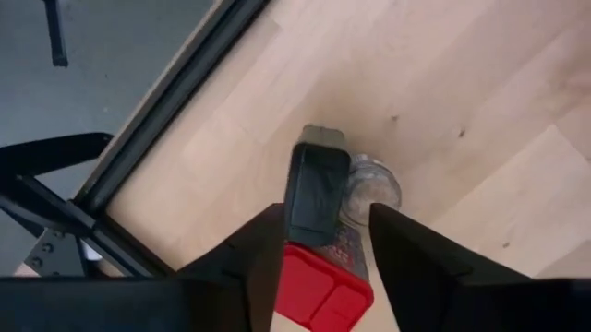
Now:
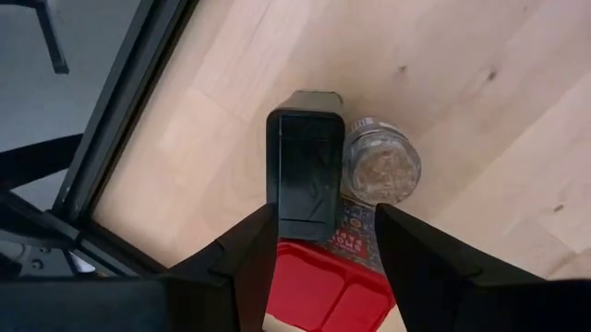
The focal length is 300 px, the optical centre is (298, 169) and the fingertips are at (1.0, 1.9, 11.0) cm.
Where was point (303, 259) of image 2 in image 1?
[304, 261]
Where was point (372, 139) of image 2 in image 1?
[366, 172]
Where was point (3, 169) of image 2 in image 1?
[26, 155]
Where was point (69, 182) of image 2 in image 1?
[97, 175]
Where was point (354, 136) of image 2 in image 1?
[352, 168]
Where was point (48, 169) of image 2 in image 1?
[69, 160]
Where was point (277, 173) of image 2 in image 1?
[294, 191]
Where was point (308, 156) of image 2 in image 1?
[320, 181]
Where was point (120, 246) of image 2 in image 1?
[128, 240]
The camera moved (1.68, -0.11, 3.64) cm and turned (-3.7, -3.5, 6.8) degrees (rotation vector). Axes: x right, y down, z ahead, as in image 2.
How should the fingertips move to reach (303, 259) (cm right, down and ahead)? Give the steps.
In image 1: (304, 261)
Lens distortion: small
Corrected for the turn = (304, 261) rotated by (3.7, 3.5, -6.8) degrees = (332, 238)
Parallax in x = 332 - 303 = 29 px
Pixels from centre = 332 - 298 = 34 px
Depth = (focal length * move right - pixels from centre * move ahead) / parallax = (300 * 1.68 - 34 * 3.64) / 29 = (504 - 123.76) / 29 = 380.24 / 29 = 13.1 cm
Right of the camera = (x - centre x) * depth / focal length = (303 - 298) * 13.1 / 300 = 0.2 cm
Down from the camera = (y - centre y) * depth / focal length = (259 - 169) * 13.1 / 300 = 3.9 cm
From the fingertips = (right, down, depth) - fingertips = (0.2, 3.9, 13.1) - (1.0, 1.9, 11.0) = (-0.8, 2.0, 2.1) cm
Between the fingers? no
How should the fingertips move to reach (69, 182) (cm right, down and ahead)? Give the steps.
In image 1: (97, 175)
Lens distortion: small
Corrected for the turn = (97, 175) rotated by (3.7, 3.5, -6.8) degrees = (124, 178)
Parallax in x = 124 - 69 = 55 px
Pixels from centre = 124 - 298 = -174 px
Depth = (focal length * move right - pixels from centre * move ahead) / parallax = (300 * 1.68 - (-174) * 3.64) / 55 = (504 - (-633.36)) / 55 = 1137.36 / 55 = 20.7 cm
Right of the camera: about -16.0 cm
Down from the camera: about 0.9 cm
From the fingertips = (right, down, depth) - fingertips = (-16.0, 0.9, 20.7) - (1.0, 1.9, 11.0) = (-17.0, -1.0, 9.7) cm
Between the fingers? no
